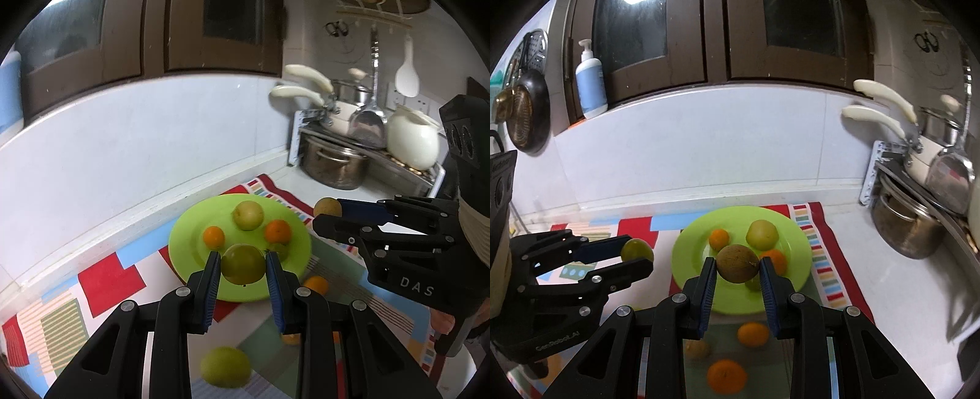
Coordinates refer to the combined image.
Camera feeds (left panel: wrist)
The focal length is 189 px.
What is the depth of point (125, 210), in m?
0.26
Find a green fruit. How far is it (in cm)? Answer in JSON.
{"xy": [243, 268], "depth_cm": 10.9}
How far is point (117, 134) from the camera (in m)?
0.20
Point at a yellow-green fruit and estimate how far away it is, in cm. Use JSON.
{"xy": [248, 215], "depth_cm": 29.4}
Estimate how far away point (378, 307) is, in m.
0.19
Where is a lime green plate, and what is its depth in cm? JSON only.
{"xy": [184, 242], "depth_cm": 27.5}
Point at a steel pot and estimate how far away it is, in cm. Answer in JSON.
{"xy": [333, 166], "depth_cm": 41.1}
